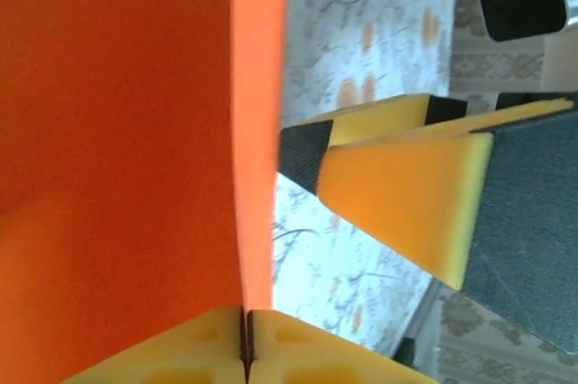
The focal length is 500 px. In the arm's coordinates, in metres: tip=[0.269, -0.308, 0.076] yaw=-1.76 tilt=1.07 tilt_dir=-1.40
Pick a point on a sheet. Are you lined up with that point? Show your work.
Sheet: pixel (91, 138)
Spot straight below the gripper: (41, 276)
Offset right in the image ≈ 0.017 m
Offset up in the image ≈ 0.033 m
Image right, in the arm's axes = (cos(yaw), sin(yaw)) = (cos(-1.76), sin(-1.76)) = (-0.188, -0.982)
Image up, in the arm's axes = (-sin(yaw), cos(yaw)) = (0.982, -0.188)
Move = offset right × image right + offset up × image up = 0.017 × (-0.188, -0.982) + 0.033 × (0.982, -0.188) = (0.029, -0.023) m
Goal = tip + move = (0.269, -0.308) + (0.029, -0.023) = (0.298, -0.331) m
Distance to move = √(0.029² + (-0.023)²) = 0.037 m
Lined up (within 0.02 m)? 0.037 ≥ 0.02, so no
